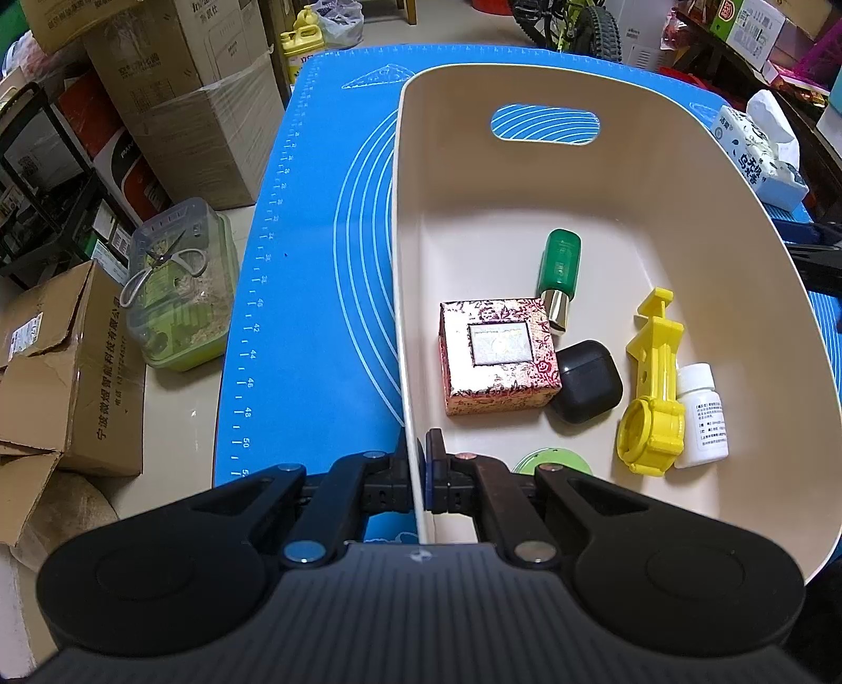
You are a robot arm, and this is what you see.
**Question:** Does dragging the green bottle located at (x=558, y=264) leftward take it away from the middle of the image?
**Answer:** no

**Question:** If crop_x is updated from the small white bottle located at (x=703, y=416)'s center x to the green bottle located at (x=558, y=264)'s center x, does the crop move toward the left or right?
**Answer:** left

